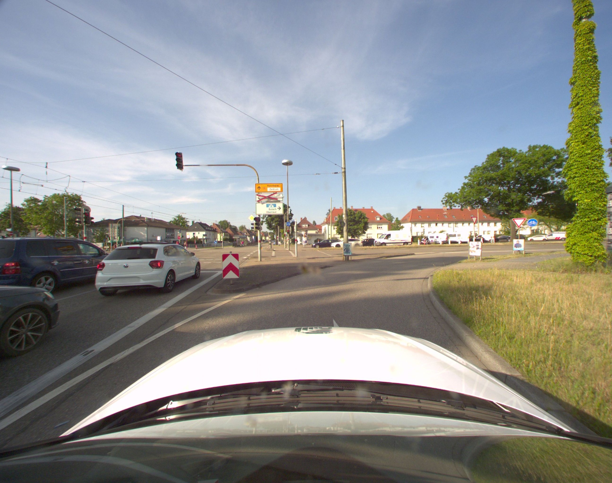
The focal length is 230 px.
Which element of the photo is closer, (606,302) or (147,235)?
(606,302)

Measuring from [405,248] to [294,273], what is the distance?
23.9 m

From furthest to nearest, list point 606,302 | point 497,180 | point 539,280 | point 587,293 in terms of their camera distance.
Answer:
point 497,180
point 539,280
point 587,293
point 606,302

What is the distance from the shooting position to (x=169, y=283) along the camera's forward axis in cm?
662

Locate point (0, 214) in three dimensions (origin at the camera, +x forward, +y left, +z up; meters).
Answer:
(45.70, 61.77, 4.96)

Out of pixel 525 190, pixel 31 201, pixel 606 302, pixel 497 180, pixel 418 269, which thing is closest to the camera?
pixel 606 302

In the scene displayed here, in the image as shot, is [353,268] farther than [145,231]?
No

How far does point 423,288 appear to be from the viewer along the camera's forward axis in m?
7.31

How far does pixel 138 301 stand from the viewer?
19.0 ft

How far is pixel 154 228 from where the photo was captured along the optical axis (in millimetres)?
71510

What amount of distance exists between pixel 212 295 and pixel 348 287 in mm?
4067

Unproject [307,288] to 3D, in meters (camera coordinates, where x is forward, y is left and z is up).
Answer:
(7.23, 0.08, -1.50)

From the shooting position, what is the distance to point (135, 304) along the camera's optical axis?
5.44m

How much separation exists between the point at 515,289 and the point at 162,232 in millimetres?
89231

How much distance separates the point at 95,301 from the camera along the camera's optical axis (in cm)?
576

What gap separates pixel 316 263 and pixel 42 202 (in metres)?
80.7

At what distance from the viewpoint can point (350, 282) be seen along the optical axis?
27.1ft

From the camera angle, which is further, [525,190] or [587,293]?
[525,190]

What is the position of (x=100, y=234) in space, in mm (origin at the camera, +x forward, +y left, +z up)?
(59391, 54439, 1572)

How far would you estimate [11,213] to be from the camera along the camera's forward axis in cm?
4659

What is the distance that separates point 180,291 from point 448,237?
57.3 meters

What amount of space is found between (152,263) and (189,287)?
1.54 m

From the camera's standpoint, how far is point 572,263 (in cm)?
823
